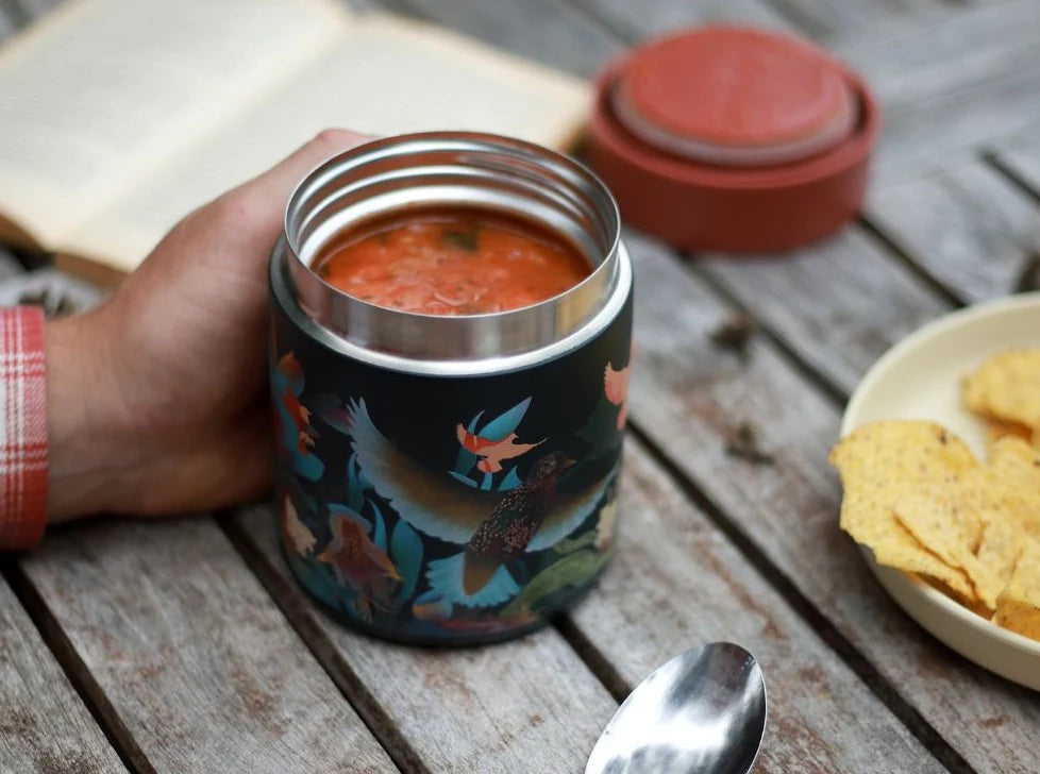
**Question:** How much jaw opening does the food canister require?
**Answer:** ~9.2 cm

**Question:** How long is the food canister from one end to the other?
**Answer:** ~13.4 cm

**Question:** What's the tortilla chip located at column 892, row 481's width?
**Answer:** ~4.2 cm

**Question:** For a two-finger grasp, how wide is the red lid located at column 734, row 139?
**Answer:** ~9.5 cm

